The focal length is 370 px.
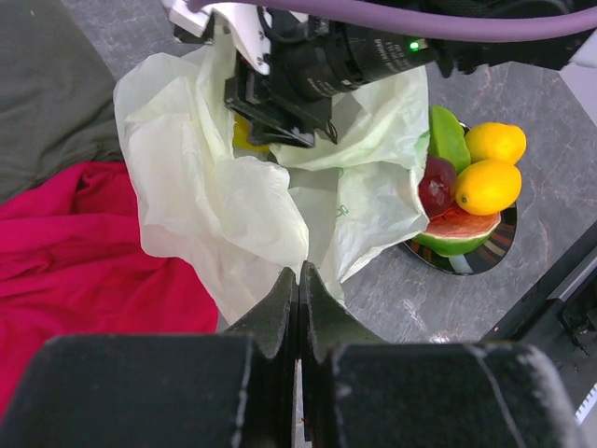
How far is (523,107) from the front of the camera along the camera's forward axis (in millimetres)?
614

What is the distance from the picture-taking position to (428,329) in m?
0.43

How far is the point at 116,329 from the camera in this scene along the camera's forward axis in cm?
29.9

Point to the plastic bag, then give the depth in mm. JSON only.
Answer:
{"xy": [233, 215], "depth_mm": 177}

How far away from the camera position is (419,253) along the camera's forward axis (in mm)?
425

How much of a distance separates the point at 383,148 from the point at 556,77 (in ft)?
1.91

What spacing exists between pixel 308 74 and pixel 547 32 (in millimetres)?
145

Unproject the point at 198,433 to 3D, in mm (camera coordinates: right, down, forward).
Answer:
(-8, 17, 29)

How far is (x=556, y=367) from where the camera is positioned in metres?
0.47

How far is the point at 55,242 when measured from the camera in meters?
0.28

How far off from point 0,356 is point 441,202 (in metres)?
0.42

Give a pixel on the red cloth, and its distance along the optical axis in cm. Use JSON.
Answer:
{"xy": [75, 243], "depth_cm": 29.8}

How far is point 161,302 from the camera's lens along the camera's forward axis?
31.7 cm

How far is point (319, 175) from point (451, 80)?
0.37m

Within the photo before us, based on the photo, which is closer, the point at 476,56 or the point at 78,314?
the point at 476,56

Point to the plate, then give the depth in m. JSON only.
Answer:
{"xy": [480, 259], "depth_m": 0.460}

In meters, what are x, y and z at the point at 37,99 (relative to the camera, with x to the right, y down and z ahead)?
(-0.245, -0.116, 0.333)

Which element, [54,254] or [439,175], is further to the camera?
[439,175]

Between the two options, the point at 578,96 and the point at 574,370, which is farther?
the point at 578,96

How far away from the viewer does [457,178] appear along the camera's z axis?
0.42 meters
